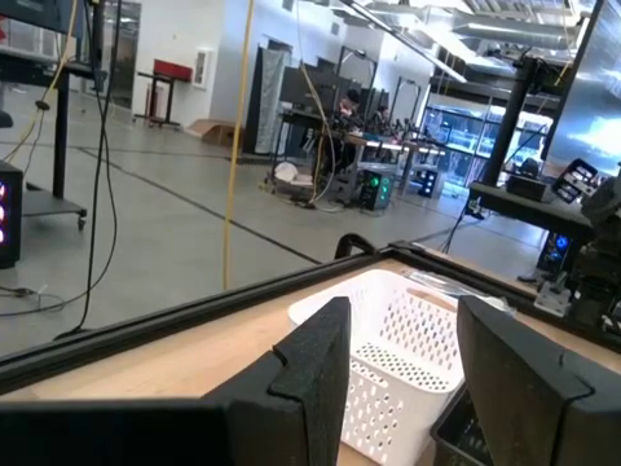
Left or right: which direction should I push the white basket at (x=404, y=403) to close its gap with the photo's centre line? left
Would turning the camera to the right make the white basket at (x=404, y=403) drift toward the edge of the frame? no
